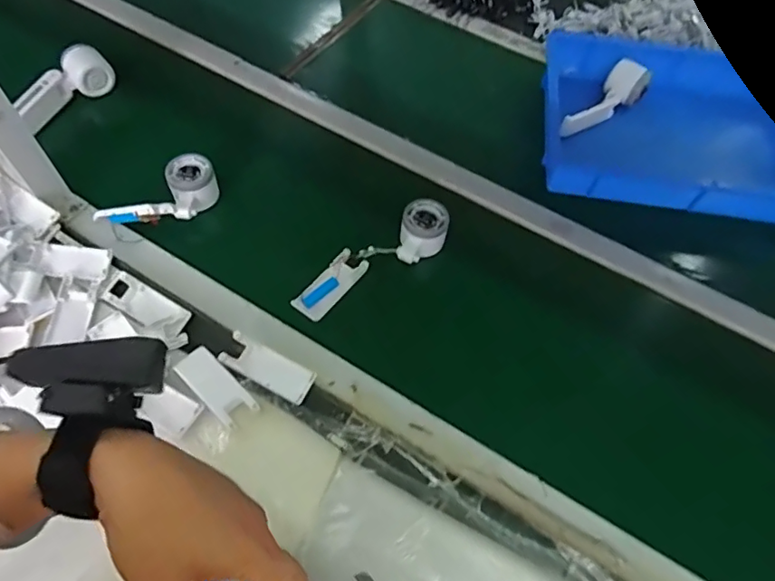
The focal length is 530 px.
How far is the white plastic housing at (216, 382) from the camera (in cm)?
57.0
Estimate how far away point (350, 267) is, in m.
0.636
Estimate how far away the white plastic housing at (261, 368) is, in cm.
59.6
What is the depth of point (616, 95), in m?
0.806
